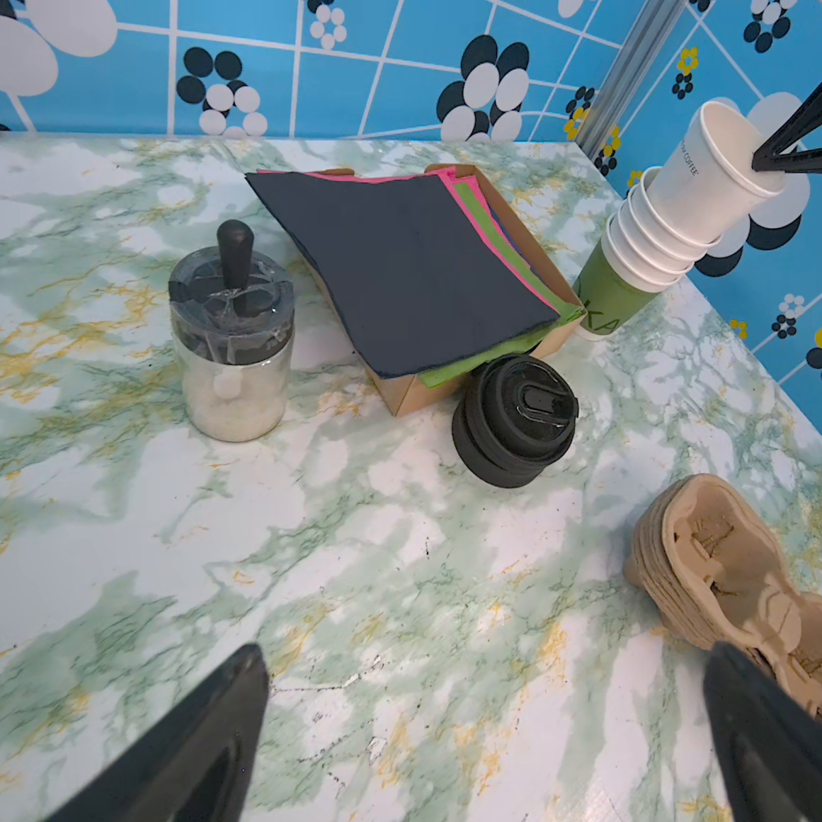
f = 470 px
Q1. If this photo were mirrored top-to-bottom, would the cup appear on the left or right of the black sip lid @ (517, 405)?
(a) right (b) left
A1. a

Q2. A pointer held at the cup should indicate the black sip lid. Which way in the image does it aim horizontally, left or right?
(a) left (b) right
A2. a

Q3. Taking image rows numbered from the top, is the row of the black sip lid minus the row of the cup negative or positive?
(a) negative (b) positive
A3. b

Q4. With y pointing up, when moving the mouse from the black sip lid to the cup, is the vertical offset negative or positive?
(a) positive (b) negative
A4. a

